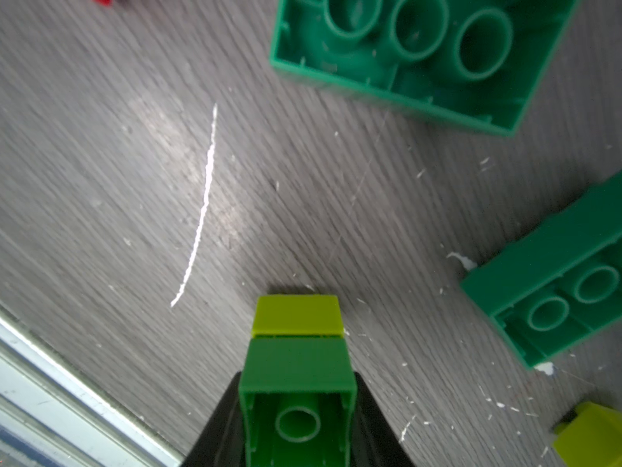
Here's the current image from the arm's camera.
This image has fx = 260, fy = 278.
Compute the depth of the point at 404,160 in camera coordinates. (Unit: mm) 92
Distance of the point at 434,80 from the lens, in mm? 77
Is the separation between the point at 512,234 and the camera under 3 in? no
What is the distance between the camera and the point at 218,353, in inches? 4.8
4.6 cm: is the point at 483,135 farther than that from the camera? yes
